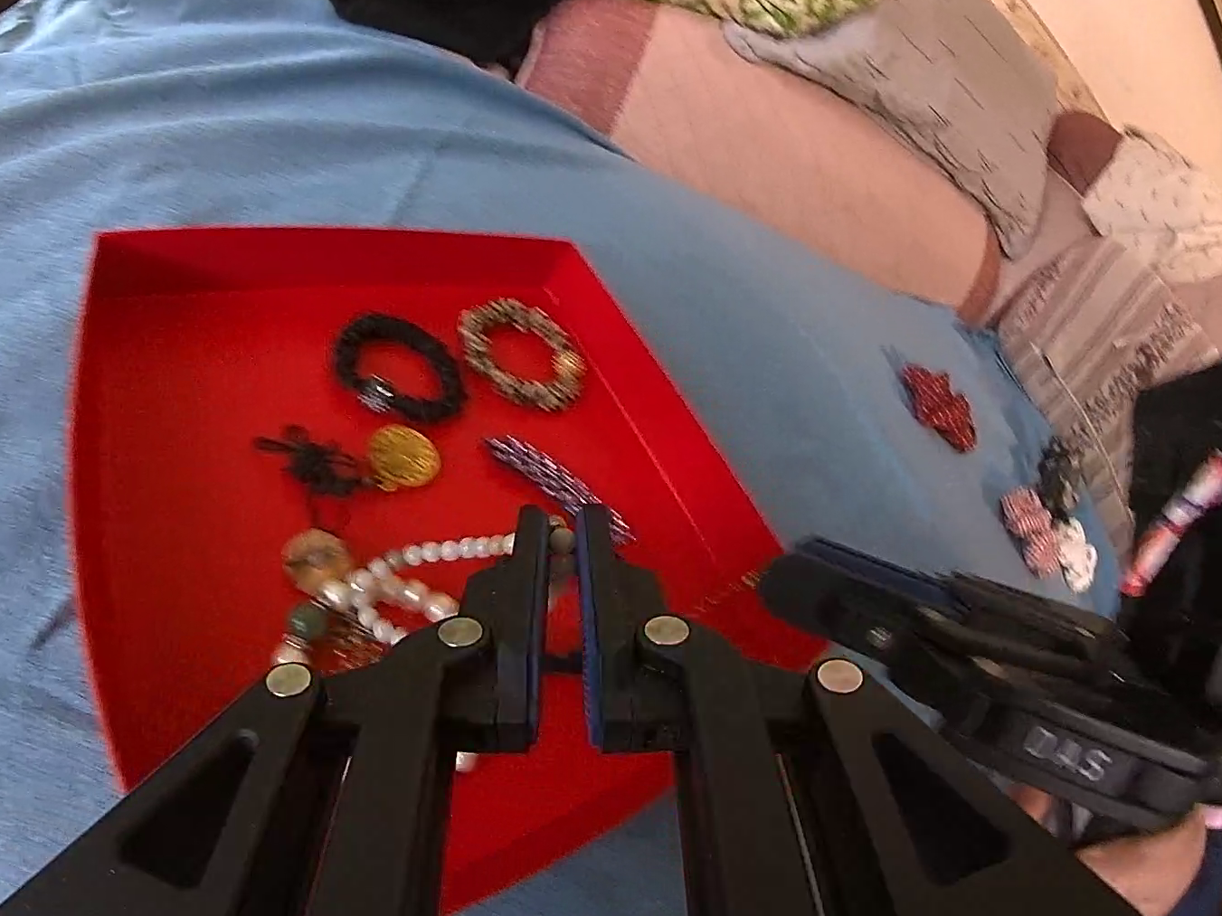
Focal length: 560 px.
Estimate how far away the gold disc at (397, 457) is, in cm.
20.5
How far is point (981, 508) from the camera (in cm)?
39.3
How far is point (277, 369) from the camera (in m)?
0.194
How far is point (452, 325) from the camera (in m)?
0.256
